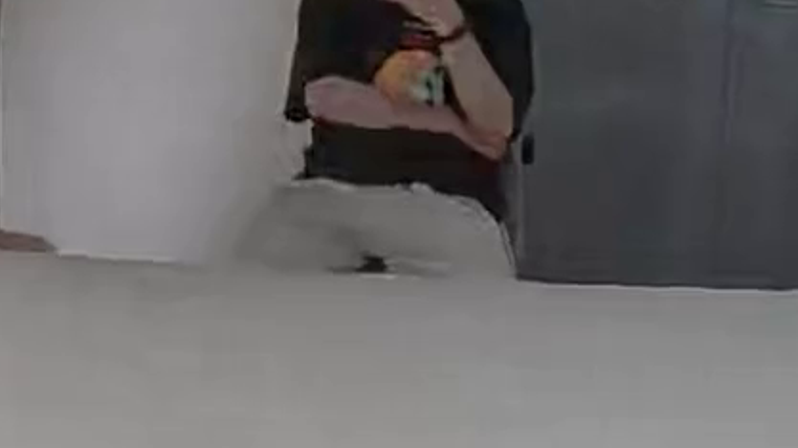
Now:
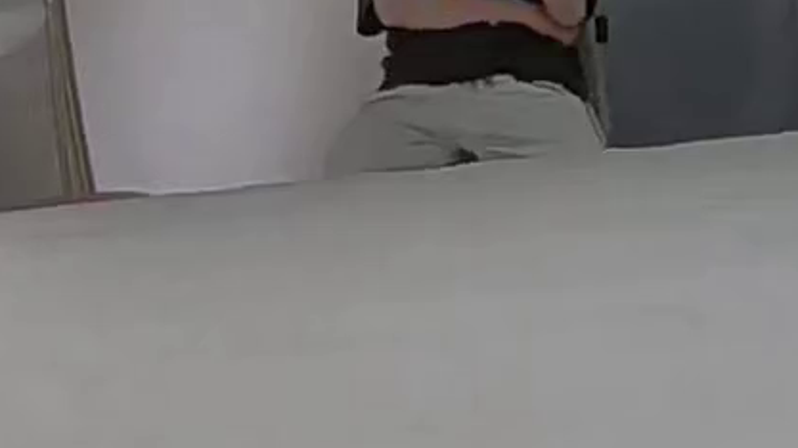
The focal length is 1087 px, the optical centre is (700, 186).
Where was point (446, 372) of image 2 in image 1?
out of view
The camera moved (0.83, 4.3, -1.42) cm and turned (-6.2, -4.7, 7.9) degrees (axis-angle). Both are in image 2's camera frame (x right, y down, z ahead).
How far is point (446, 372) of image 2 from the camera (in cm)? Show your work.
Same point in image 1: out of view, so can't triangulate
Estimated depth ≈ 73.9 cm
